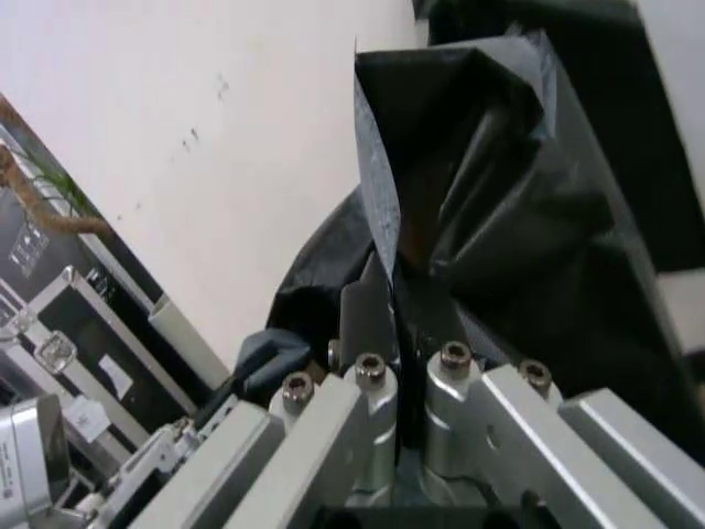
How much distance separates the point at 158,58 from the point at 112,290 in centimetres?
99.4

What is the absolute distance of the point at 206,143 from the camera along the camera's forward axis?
0.599m

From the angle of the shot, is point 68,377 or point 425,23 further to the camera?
point 68,377

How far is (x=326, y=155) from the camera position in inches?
21.20

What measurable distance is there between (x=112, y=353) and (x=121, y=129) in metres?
0.685

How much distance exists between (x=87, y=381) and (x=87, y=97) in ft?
2.325

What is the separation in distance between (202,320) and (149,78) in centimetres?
41.5

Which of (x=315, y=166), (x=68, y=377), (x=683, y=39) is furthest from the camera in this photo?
(x=68, y=377)

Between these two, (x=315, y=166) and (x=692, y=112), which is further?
(x=315, y=166)

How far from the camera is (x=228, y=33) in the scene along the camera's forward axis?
0.501m

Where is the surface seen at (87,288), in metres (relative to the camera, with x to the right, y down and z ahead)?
(-0.785, 0.046, 1.075)

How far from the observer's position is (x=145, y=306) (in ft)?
4.229

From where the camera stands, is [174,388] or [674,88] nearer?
[674,88]

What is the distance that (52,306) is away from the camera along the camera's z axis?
1.010 meters

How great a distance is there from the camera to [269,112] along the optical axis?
53.8 centimetres

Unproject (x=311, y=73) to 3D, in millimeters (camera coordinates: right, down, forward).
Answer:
(-49, -201, 491)

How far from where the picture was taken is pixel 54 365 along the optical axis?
99.9 cm

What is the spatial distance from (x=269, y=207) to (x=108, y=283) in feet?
3.419

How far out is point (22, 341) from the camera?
0.959 metres

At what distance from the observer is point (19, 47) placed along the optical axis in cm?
61.6

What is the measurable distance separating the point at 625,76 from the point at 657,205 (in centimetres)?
11.7

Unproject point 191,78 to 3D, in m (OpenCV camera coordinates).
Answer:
(-0.241, -0.219, 0.551)

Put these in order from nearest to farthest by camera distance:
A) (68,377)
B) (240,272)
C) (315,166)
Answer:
(315,166), (240,272), (68,377)
